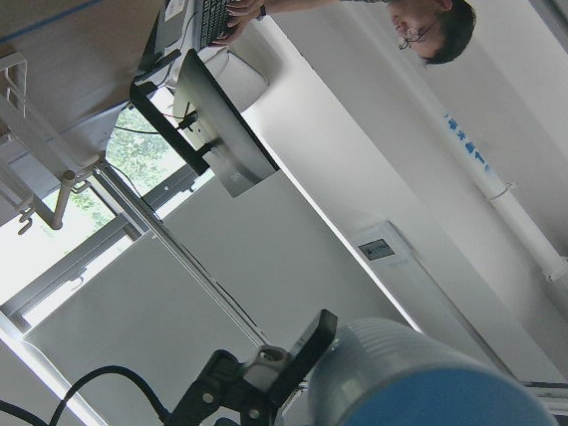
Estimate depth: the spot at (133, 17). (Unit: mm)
729
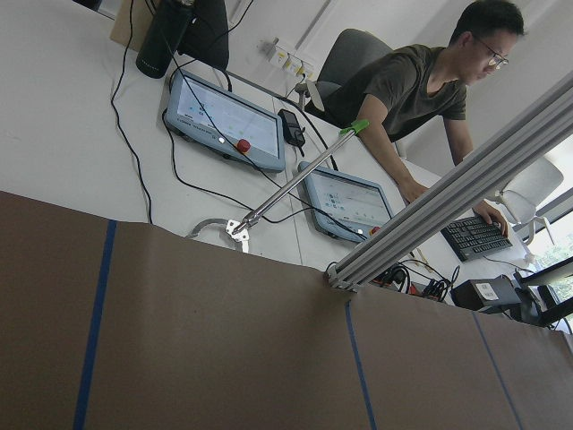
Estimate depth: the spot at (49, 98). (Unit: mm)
761
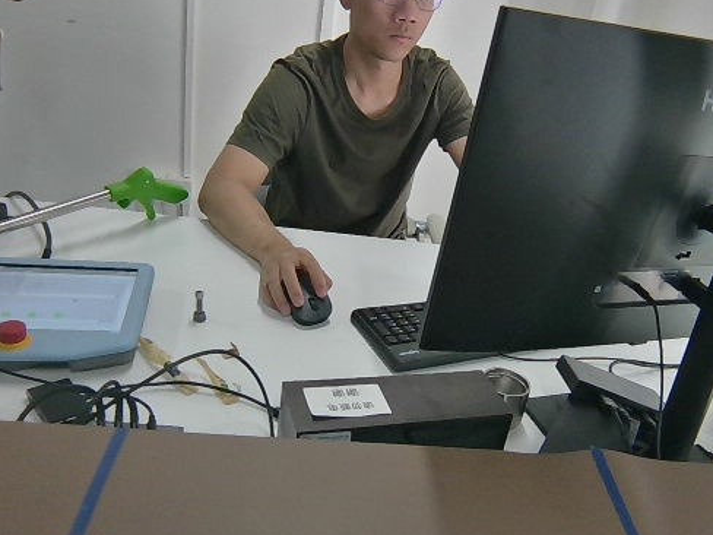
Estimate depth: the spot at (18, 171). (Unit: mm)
2386
